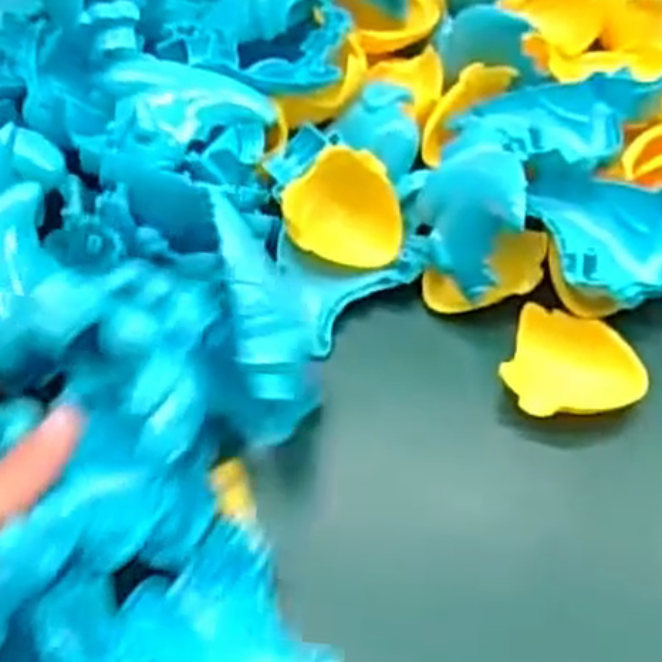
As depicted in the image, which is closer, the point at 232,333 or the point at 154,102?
the point at 232,333

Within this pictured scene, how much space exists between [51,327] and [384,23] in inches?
7.93

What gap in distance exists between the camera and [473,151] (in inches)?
14.96

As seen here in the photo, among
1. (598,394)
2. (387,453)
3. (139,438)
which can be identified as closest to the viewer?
(139,438)

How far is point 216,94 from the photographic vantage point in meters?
0.392

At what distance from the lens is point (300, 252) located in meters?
0.384

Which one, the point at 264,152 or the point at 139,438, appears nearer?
the point at 139,438

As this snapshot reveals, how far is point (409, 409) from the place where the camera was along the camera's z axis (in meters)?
0.382

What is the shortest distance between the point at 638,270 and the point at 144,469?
0.594ft

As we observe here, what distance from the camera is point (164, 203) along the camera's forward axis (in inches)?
15.03

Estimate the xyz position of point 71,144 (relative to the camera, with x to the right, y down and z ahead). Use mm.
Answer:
(-93, -67, 384)

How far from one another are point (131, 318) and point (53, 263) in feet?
0.222

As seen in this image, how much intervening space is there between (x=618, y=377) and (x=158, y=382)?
0.482ft

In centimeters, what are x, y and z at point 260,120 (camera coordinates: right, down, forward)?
(-2.6, -7.8, 39.4)

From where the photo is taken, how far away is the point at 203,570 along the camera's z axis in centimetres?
32.8

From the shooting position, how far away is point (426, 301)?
0.383 metres

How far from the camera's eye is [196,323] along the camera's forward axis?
325 mm

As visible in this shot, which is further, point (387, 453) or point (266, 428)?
point (387, 453)

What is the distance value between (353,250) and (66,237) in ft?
0.332

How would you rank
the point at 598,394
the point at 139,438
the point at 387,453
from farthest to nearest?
the point at 387,453
the point at 598,394
the point at 139,438

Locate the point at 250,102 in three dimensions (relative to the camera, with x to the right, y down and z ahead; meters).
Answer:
(-0.030, -0.084, 0.394)

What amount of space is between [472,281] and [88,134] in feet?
0.484

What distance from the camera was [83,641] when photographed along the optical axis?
0.302 meters
